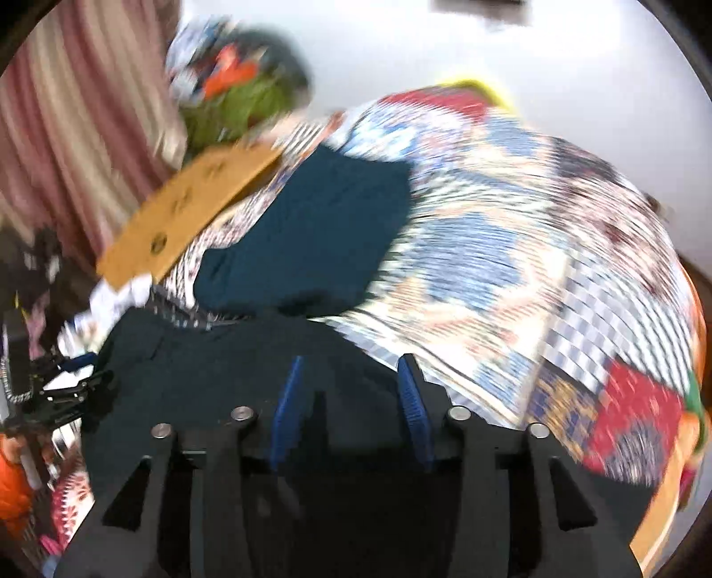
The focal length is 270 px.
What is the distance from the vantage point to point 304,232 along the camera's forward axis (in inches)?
14.18

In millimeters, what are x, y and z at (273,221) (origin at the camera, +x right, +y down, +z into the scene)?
(-110, -110, 390)

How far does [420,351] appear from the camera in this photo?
0.192 metres

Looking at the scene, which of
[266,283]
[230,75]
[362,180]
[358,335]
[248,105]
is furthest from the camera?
[248,105]

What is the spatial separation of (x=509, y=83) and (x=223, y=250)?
132.8 centimetres

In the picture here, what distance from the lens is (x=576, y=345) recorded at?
0.663 ft

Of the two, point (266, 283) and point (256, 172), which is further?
point (256, 172)

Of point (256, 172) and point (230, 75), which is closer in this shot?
point (256, 172)

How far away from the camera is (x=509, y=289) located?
22.8 cm

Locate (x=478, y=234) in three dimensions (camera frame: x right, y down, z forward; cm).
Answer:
(13.3, -6.2, 25.5)

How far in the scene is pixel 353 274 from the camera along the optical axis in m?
0.277

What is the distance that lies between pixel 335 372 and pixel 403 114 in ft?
1.764

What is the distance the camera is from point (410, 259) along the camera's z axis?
252mm

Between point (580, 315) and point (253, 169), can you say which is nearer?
point (580, 315)

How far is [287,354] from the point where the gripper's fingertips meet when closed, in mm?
74

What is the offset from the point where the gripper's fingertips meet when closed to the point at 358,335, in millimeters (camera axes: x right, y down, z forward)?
(7, -6, 72)

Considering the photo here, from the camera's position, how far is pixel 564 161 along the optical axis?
0.355 metres

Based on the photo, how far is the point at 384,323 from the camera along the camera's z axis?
20.5cm

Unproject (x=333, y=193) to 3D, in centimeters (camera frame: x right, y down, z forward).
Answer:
(-2.3, -15.6, 40.1)

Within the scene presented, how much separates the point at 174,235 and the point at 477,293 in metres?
0.563

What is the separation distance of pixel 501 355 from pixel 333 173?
14.26 inches

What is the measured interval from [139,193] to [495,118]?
164.0 cm

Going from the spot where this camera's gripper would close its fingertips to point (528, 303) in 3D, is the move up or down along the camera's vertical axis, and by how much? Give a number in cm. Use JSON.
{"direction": "up", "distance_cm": 2.9}

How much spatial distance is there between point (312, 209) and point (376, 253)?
0.504 ft

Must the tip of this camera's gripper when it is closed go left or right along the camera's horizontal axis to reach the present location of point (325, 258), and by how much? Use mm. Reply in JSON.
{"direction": "left", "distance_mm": 27}

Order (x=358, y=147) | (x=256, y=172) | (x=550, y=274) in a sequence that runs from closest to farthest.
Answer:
1. (x=550, y=274)
2. (x=358, y=147)
3. (x=256, y=172)

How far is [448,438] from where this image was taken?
67 mm
